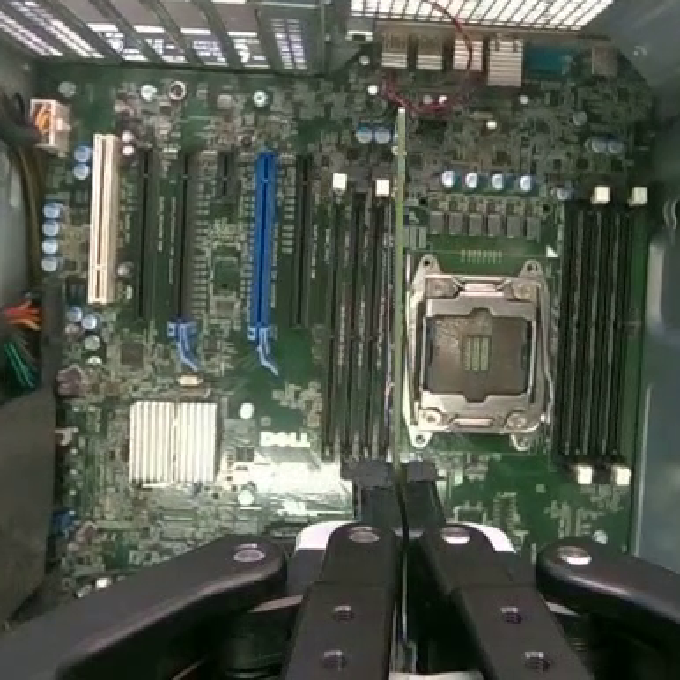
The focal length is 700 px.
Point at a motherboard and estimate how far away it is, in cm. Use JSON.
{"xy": [321, 275], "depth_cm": 36.8}
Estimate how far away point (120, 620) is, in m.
0.082
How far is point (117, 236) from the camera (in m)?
0.362
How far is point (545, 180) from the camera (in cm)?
37.3
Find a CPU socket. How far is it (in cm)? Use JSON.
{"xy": [478, 354], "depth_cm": 37.1}
